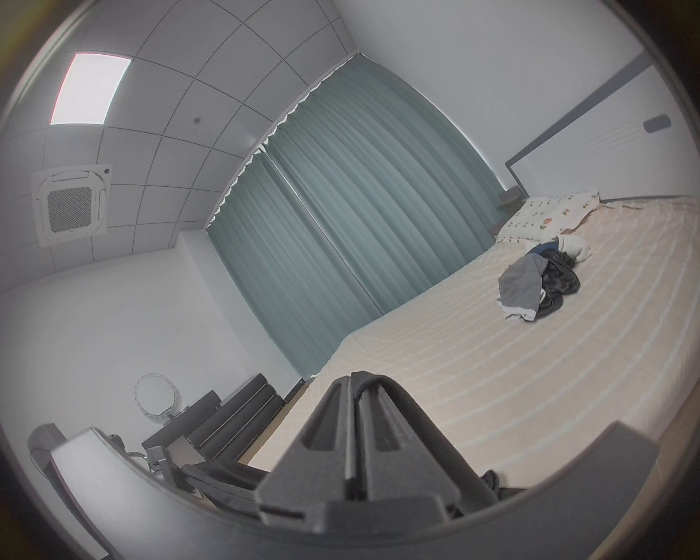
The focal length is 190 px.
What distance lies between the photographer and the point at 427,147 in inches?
58.39

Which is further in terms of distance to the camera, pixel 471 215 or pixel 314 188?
pixel 314 188

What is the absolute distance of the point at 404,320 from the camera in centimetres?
123.2

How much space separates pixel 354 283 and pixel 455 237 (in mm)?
1122

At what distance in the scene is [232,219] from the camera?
2.392 m

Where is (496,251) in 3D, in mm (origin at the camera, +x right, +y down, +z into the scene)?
(993, -193, 1072)

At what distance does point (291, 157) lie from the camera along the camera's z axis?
6.270 feet

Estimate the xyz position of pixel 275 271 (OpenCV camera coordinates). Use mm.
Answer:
(-943, -106, 2336)

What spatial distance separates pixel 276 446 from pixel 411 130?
2524 mm

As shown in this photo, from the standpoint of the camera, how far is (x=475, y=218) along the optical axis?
1505 mm

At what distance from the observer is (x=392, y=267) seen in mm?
1865

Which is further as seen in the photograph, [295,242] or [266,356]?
[266,356]

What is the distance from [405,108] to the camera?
4.699ft

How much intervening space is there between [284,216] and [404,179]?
54.48 inches

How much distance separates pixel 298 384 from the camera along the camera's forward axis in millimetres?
2560

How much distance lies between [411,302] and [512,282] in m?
0.961

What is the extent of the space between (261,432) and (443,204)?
10.160ft

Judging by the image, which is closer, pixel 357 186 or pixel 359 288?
pixel 357 186

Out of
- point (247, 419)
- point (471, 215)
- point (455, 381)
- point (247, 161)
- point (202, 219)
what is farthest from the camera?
point (202, 219)

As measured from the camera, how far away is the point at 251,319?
254.8 cm

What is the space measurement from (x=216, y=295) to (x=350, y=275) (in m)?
1.901

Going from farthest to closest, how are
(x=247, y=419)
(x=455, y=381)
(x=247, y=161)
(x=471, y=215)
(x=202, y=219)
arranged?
1. (x=202, y=219)
2. (x=247, y=161)
3. (x=247, y=419)
4. (x=471, y=215)
5. (x=455, y=381)

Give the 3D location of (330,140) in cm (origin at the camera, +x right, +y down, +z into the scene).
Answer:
(-20.4, -148.8, 173.4)
